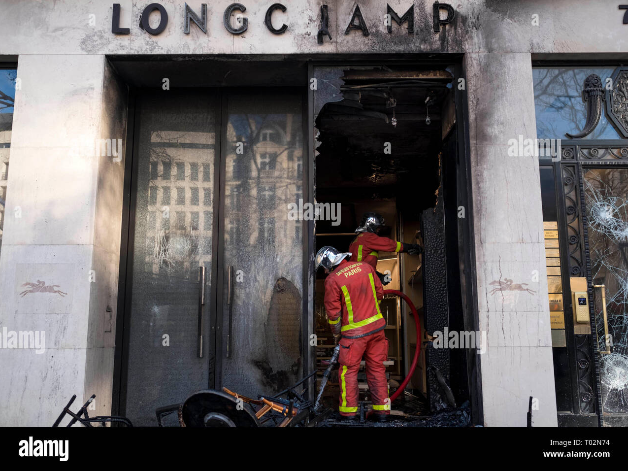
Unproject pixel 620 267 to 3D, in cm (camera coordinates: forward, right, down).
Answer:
(595, 324, 34)

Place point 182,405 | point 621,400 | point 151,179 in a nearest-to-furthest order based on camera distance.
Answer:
point 182,405 → point 621,400 → point 151,179

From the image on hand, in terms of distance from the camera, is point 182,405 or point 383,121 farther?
point 383,121

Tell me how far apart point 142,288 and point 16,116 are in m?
2.28

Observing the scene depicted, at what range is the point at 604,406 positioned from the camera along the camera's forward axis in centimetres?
571

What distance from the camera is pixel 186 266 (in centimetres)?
661

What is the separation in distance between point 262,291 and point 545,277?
10.1 feet

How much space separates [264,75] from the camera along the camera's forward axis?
21.6 ft

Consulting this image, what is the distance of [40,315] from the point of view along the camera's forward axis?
5.58 m

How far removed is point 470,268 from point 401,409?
2.22 meters

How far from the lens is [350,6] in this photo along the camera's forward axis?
6.12 meters

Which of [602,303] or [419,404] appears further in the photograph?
[419,404]

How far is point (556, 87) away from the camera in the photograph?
6257 mm

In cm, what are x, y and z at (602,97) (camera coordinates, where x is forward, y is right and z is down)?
(624, 319, -152)

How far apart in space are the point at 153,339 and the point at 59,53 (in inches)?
130

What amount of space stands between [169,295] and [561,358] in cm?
432

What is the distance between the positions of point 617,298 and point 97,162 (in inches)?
221

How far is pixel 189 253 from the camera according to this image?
6637mm

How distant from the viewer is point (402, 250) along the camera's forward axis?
728 cm

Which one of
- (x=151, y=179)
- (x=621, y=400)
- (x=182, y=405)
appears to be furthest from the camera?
(x=151, y=179)

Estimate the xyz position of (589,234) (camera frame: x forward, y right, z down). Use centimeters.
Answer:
(598, 292, -1)

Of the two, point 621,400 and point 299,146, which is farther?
point 299,146

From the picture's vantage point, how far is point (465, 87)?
239 inches
